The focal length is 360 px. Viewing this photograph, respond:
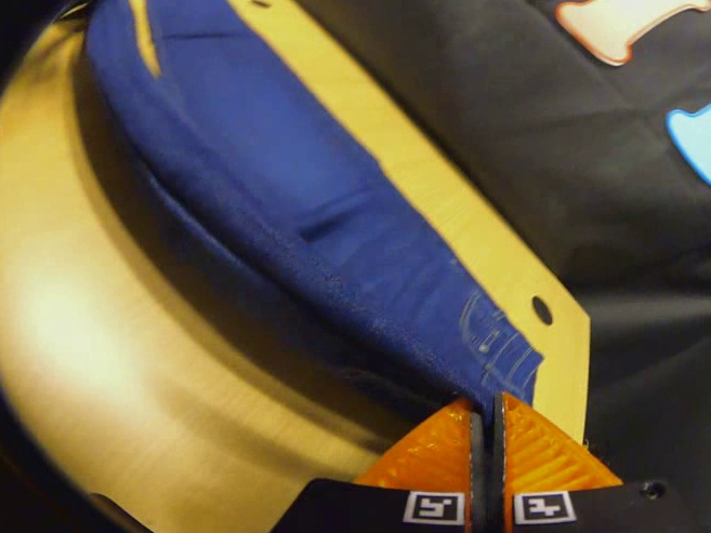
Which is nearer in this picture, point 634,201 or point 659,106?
point 659,106

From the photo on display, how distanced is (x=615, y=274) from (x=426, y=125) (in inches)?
19.13

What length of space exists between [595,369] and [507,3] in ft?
3.00

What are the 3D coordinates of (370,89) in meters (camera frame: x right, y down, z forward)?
(0.001, -0.343, 0.532)

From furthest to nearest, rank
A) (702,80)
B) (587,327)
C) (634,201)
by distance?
(587,327) > (634,201) > (702,80)

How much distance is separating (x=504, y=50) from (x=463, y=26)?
8.3 cm

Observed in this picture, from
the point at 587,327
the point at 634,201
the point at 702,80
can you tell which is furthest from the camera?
the point at 587,327

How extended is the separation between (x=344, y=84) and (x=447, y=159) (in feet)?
0.77

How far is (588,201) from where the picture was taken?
0.45m

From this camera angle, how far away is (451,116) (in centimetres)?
50.2

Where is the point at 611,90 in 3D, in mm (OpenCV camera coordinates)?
(333, -290, 324)

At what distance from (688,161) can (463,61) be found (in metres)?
0.41

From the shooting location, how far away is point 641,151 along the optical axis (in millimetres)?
348

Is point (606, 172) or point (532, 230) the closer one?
point (606, 172)

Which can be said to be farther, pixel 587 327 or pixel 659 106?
pixel 587 327

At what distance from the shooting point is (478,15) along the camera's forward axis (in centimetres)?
37.2

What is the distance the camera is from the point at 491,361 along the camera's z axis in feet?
1.10

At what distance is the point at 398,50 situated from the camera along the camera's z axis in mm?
484

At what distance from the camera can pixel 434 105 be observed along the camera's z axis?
1.670 feet

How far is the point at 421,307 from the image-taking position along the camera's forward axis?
330 millimetres

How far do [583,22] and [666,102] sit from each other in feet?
0.60

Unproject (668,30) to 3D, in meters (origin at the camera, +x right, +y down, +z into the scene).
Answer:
(0.381, -0.386, 0.215)

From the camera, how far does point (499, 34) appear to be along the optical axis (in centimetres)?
37.3
